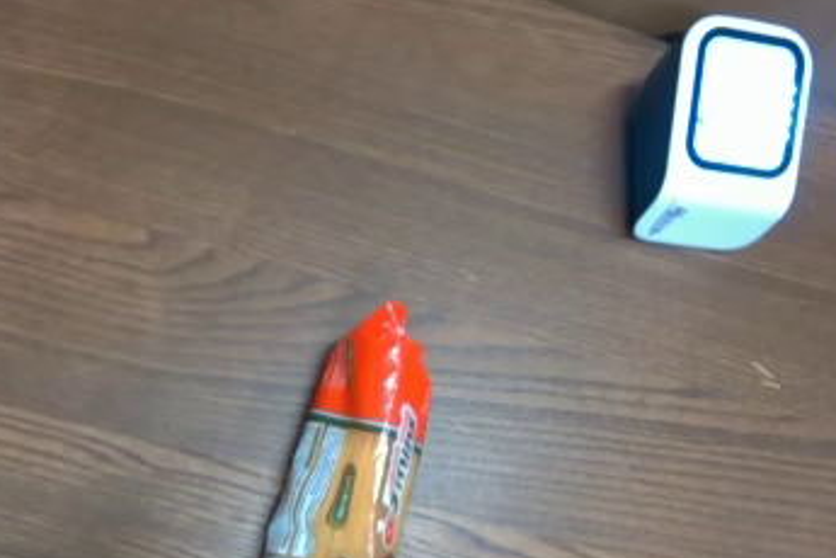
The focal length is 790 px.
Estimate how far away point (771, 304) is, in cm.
54.0
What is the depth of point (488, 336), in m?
0.494
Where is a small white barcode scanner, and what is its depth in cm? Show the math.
Location: (720, 112)
Endpoints: (703, 246), (732, 17)
Span in the image = √((732 - 703)² + (246 - 17)²) = 231 px
Physical span ≈ 13.8 cm
Depth = focal length × physical span / span in the image = 790 × 13.8 / 231 = 47.2 cm
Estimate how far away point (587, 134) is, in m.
0.542
